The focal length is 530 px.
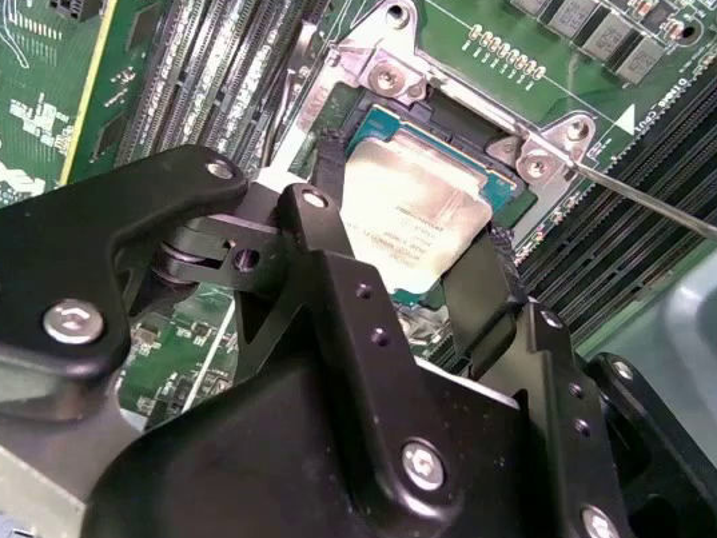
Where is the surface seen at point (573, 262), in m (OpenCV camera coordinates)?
(0.067, -0.002, 0.163)

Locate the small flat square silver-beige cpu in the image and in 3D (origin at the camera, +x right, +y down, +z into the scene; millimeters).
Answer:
(407, 203), at (13, -18, 144)

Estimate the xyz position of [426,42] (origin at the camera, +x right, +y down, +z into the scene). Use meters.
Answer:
(0.017, -0.055, 0.126)

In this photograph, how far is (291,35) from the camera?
4.97 inches

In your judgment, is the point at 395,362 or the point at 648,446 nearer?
the point at 395,362

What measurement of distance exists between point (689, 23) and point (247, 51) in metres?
0.106

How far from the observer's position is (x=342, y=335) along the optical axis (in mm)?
75

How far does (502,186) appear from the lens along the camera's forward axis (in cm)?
14.4

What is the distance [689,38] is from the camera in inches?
4.82

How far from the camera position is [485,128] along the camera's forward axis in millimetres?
139

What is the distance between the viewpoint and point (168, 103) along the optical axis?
13.7 centimetres

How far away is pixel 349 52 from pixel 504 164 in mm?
51

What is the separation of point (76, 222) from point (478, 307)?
0.095 metres

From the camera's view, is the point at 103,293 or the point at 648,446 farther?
the point at 648,446

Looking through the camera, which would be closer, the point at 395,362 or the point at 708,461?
the point at 395,362

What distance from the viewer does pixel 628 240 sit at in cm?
15.7

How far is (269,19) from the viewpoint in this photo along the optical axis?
0.124 m

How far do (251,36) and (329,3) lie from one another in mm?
21
